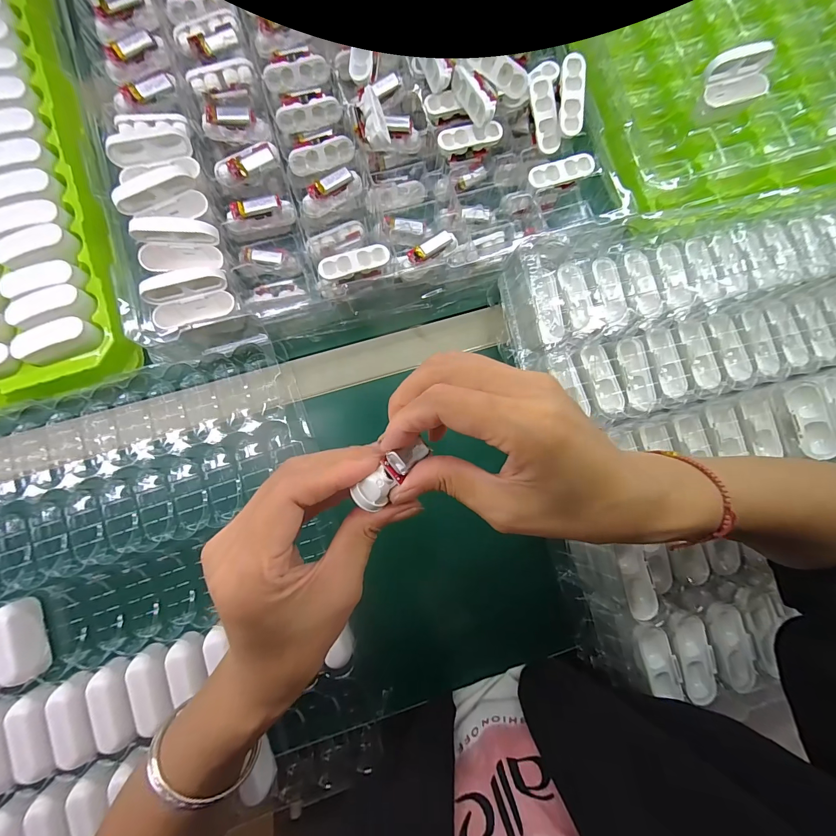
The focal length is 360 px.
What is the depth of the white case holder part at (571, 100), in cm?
32.3
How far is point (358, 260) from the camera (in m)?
0.318
